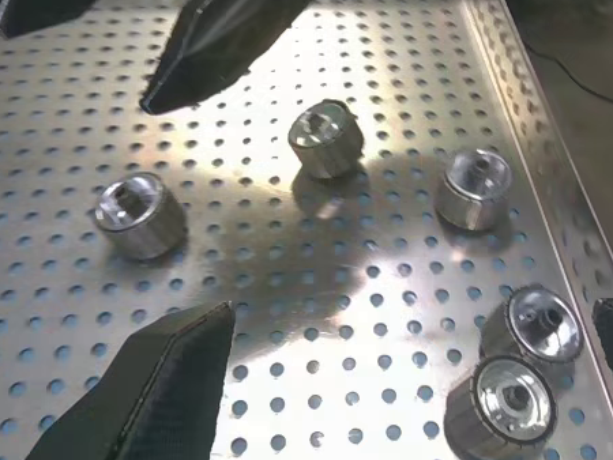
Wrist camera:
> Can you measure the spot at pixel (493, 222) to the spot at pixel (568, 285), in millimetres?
About 46 mm.
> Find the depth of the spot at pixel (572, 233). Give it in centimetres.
The camera is 24.0 cm from the spot at pixel (572, 233).
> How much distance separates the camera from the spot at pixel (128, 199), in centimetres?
Its depth is about 25.4 cm.
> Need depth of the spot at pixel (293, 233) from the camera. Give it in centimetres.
Estimated at 26.4 cm.
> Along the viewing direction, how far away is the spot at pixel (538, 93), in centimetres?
It's roughly 29.1 cm from the lens.
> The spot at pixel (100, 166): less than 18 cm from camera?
No
